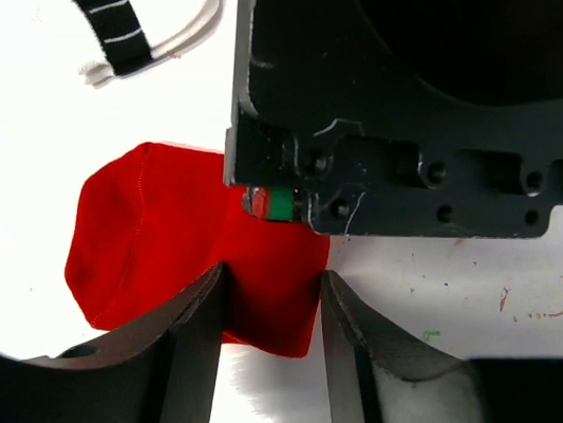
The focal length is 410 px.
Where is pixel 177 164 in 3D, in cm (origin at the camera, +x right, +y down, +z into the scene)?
(-4.3, -2.0, 17.5)

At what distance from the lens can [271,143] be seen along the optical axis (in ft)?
0.193

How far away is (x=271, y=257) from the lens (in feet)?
0.482

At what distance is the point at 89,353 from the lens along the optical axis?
7.1cm

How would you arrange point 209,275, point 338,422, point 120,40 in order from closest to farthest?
point 338,422, point 209,275, point 120,40

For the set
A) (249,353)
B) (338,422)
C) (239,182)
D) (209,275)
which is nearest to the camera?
(239,182)

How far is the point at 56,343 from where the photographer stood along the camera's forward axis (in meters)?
0.181

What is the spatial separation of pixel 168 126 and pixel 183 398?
0.130m

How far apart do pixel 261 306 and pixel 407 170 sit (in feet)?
0.315

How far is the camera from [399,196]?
6.6 cm

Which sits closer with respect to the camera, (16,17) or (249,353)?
(249,353)

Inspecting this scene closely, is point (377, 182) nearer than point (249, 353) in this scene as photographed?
Yes

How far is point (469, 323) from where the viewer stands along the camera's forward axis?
15.3 cm

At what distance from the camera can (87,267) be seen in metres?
0.171

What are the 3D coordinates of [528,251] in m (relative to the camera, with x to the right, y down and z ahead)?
(0.094, 0.015, 0.154)

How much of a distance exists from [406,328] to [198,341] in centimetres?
8.9

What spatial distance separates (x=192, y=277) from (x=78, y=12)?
0.132m

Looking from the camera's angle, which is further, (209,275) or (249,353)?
(249,353)

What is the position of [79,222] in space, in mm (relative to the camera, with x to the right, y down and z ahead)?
(-83, 5, 171)

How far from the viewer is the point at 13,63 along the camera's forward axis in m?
0.209

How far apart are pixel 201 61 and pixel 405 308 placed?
0.139 meters

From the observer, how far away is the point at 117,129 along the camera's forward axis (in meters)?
0.193
